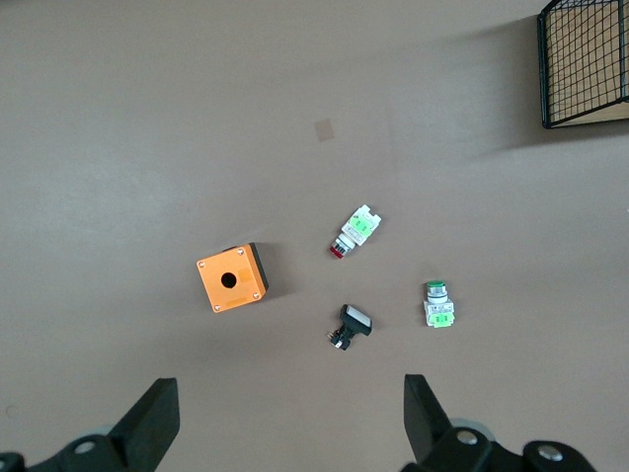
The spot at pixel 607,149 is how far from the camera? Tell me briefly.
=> Around 0.539 m.
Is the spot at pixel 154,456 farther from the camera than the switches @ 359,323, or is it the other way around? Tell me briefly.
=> The switches @ 359,323 sit farther back.
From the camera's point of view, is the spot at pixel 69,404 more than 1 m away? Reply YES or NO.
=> NO
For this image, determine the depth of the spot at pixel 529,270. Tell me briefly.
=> Depth: 0.562 m.
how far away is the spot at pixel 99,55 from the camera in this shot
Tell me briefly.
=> Roughly 0.564 m.
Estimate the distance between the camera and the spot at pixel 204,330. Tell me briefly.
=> Roughly 0.599 m from the viewpoint.
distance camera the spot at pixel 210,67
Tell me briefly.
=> Maybe 0.557 m.
